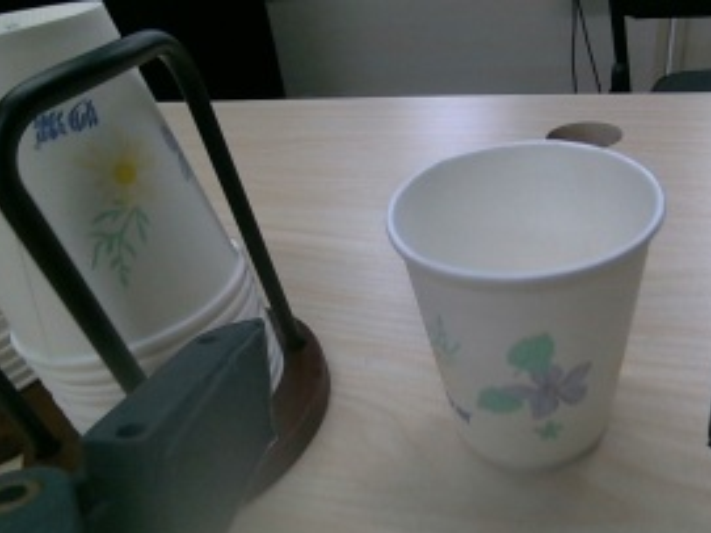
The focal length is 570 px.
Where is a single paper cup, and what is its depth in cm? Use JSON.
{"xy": [526, 298], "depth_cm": 12.5}
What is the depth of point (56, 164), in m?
0.134
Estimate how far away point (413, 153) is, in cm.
39.1
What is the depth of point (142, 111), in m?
0.149
